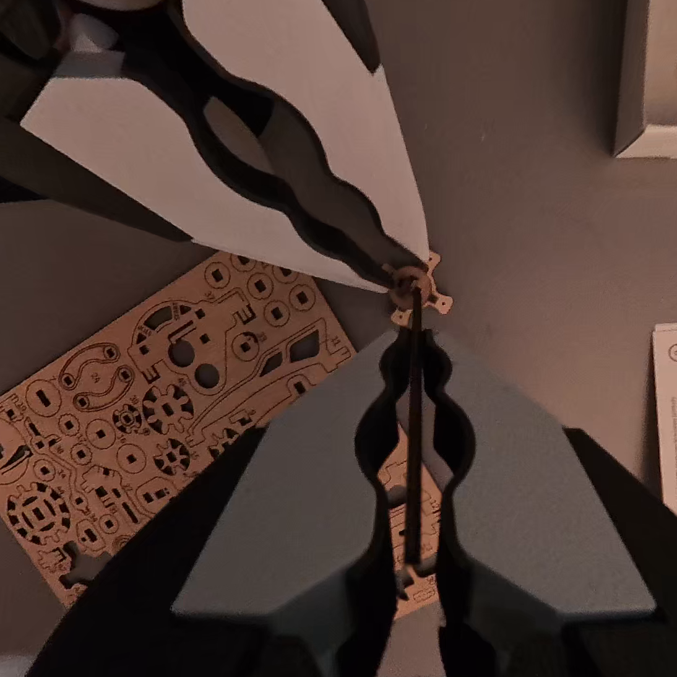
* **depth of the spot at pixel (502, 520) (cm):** 7.1
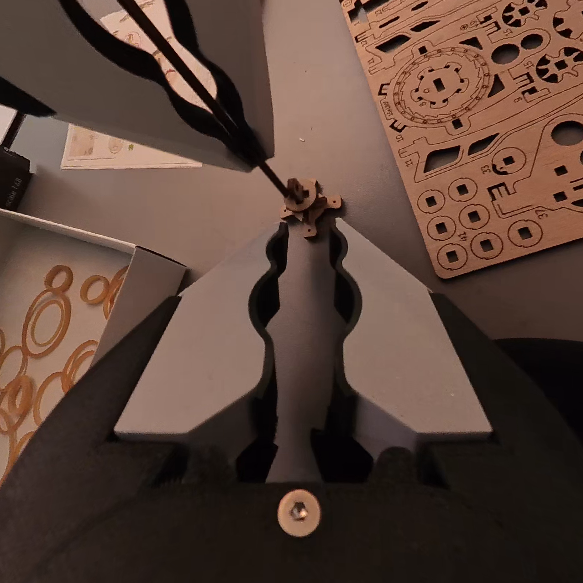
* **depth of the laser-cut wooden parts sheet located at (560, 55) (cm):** 12.7
